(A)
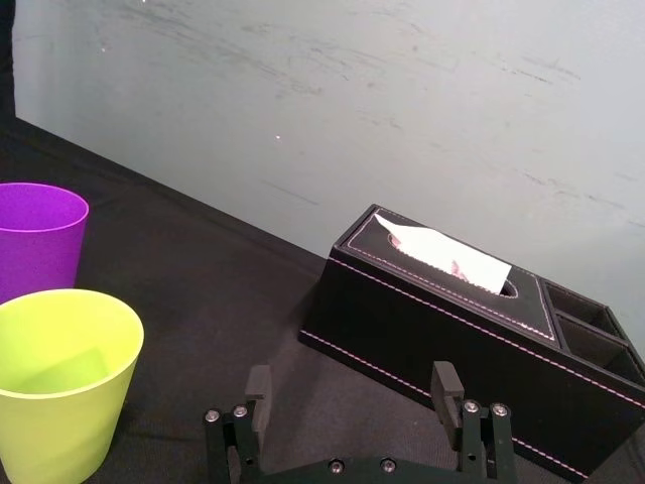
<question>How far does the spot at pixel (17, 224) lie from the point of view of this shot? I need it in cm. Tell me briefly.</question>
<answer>The camera is 26.8 cm from the spot at pixel (17, 224).</answer>
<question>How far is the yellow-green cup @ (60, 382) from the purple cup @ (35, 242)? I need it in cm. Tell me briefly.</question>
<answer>It's about 8.1 cm.</answer>
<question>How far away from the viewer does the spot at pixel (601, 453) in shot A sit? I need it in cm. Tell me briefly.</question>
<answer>28.3 cm.</answer>
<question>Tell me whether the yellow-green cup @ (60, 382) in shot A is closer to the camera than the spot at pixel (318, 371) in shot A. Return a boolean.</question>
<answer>true</answer>
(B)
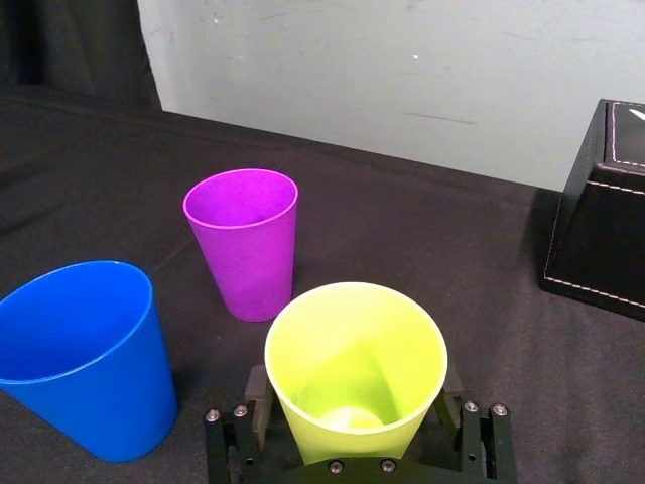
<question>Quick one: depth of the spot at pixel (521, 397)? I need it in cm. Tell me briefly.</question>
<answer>Its depth is about 21.3 cm.</answer>
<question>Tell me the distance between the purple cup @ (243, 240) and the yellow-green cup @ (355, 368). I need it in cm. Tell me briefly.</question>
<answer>About 8.4 cm, straight-line.</answer>
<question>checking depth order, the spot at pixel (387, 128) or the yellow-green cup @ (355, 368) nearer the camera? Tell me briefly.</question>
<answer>The yellow-green cup @ (355, 368) is closest.</answer>
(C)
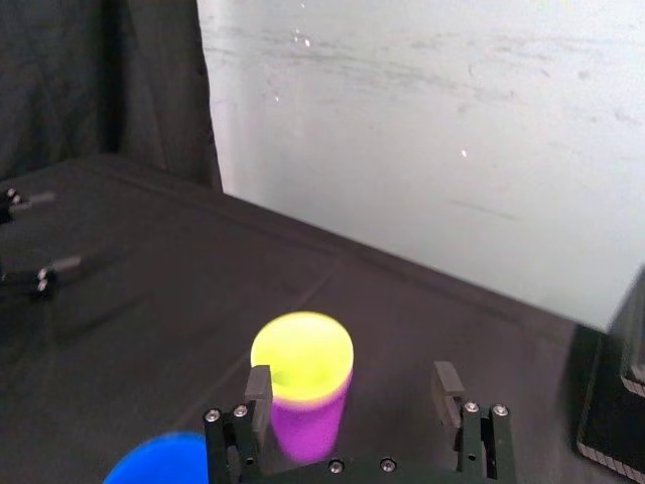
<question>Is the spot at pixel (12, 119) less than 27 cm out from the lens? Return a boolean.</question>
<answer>false</answer>
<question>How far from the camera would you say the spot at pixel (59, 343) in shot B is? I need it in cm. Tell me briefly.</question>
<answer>The depth is 18.4 cm.</answer>
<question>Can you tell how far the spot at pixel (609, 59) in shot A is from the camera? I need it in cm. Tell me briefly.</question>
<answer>51.8 cm from the camera.</answer>
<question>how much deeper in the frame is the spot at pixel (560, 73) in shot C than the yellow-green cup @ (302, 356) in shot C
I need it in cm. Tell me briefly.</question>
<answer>About 26.9 cm further away.</answer>
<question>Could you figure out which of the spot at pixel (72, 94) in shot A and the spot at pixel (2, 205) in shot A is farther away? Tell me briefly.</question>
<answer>That would be the spot at pixel (72, 94) in shot A.</answer>
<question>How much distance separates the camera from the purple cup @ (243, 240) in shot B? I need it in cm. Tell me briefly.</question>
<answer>20.4 cm or so.</answer>
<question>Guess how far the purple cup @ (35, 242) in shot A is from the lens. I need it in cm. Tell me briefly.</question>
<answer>Roughly 22.5 cm from the viewpoint.</answer>
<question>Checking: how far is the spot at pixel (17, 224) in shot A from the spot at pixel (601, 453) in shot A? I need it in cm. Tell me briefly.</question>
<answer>approx 44.0 cm</answer>
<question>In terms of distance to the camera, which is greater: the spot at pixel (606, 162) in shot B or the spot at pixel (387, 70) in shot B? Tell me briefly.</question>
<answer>The spot at pixel (387, 70) in shot B, it's more distant.</answer>
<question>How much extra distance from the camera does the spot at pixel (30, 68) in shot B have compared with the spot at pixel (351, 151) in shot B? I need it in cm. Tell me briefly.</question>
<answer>By about 25.8 cm.</answer>
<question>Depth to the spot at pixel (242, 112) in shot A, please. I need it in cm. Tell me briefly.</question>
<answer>About 71.8 cm from the camera.</answer>
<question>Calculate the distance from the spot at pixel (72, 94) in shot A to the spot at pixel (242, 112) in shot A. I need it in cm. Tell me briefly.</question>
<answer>Estimated: 41.2 cm.</answer>
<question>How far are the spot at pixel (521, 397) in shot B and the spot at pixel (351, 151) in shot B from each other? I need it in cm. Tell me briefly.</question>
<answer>About 31.1 cm.</answer>
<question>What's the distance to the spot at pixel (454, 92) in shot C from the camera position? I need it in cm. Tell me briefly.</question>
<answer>Its depth is about 60.8 cm.</answer>
